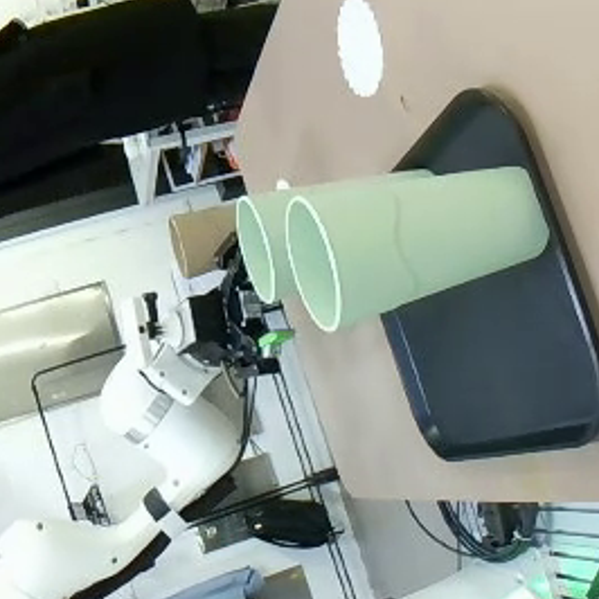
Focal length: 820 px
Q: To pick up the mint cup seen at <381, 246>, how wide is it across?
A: 7.2 cm
